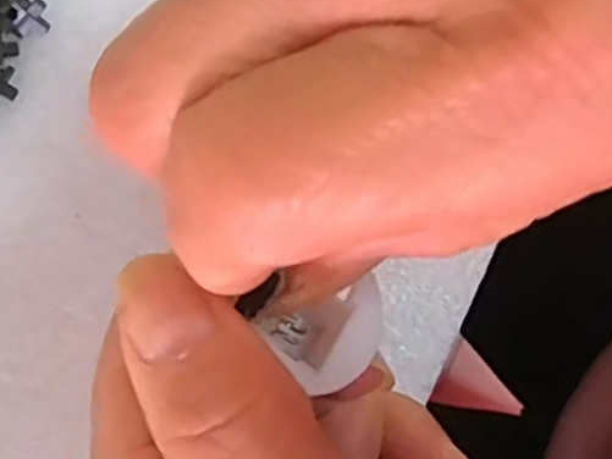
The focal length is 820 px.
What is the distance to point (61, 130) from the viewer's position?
0.192m

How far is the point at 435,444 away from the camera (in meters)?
0.166

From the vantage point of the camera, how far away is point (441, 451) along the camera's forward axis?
0.165 m

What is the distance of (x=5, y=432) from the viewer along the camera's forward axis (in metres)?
0.184

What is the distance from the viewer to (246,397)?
11.7cm

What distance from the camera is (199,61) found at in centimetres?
9.5

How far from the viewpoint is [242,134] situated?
0.090 meters
